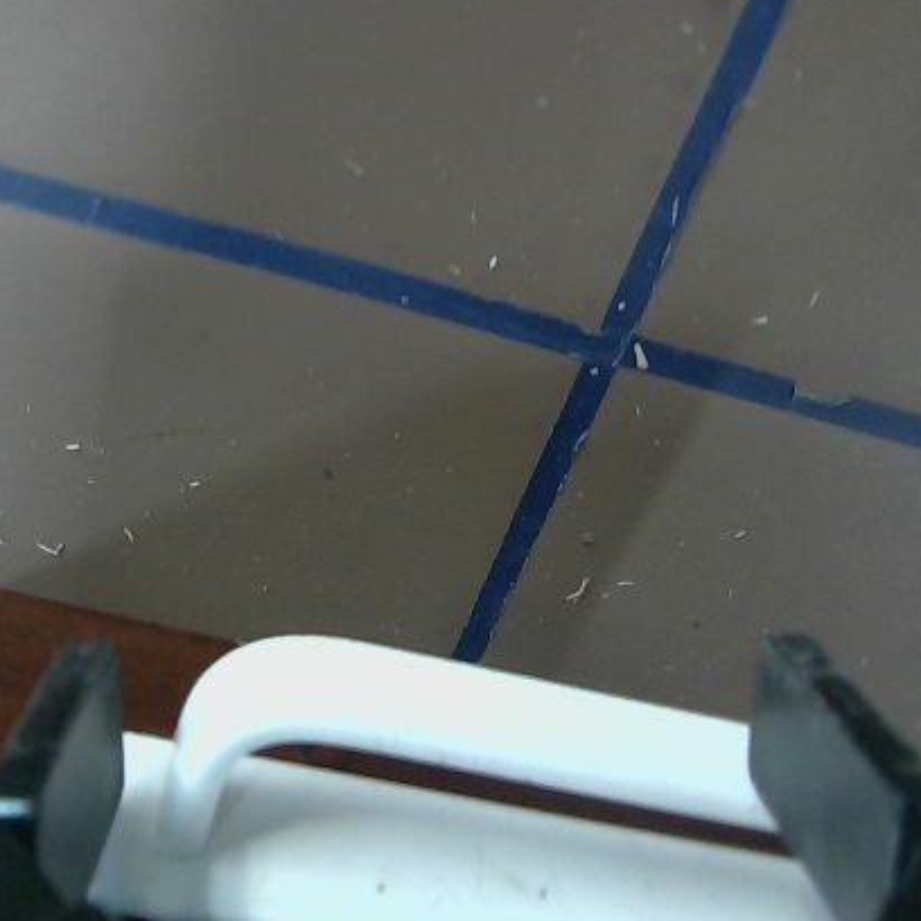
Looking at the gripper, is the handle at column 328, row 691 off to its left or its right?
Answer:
left
